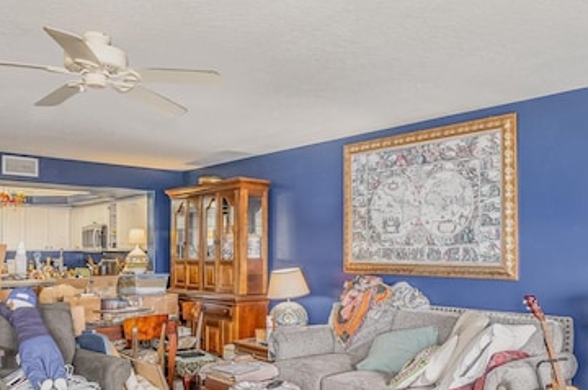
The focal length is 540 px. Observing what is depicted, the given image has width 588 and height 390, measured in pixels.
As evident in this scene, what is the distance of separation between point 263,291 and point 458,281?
2.40 metres

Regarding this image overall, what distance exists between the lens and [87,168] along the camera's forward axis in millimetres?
6445

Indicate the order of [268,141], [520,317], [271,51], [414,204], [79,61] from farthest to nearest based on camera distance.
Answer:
[268,141] → [414,204] → [520,317] → [271,51] → [79,61]

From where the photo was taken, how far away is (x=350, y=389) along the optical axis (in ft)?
11.0

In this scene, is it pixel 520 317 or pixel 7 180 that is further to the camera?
pixel 7 180

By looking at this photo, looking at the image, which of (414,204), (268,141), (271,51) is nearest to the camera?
(271,51)

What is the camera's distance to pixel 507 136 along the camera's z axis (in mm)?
3785

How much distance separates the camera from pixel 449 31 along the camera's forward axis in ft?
8.59

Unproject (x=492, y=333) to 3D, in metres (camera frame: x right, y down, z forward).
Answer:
(1.15, 0.81, 3.02)

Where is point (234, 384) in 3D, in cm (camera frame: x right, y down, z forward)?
(-41, 130, 358)

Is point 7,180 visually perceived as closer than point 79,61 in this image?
No

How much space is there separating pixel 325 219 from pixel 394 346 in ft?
5.77

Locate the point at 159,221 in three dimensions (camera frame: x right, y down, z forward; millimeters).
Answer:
(-1781, 365, 7195)

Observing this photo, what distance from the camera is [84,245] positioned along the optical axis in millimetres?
9013

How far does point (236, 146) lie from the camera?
5.58m

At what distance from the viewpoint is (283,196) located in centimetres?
572

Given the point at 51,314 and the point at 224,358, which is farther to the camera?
the point at 224,358

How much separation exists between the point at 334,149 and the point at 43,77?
2633 mm

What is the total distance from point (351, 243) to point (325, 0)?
2.87 m

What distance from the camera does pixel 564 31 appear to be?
2.60 m

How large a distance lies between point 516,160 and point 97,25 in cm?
277

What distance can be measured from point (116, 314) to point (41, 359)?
1416mm

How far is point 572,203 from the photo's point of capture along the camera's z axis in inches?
137
